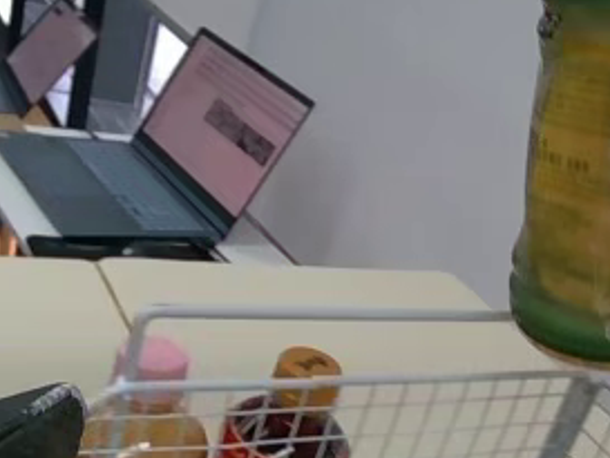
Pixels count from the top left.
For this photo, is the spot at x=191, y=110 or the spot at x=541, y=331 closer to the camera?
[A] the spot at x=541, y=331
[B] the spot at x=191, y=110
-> A
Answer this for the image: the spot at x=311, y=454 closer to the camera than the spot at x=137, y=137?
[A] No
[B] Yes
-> B
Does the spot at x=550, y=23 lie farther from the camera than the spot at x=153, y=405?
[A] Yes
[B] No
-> B
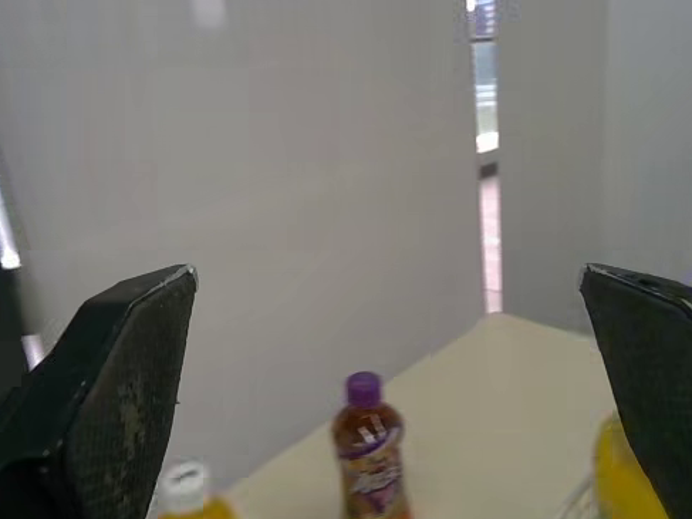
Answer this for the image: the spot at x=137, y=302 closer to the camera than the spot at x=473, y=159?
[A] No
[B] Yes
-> B
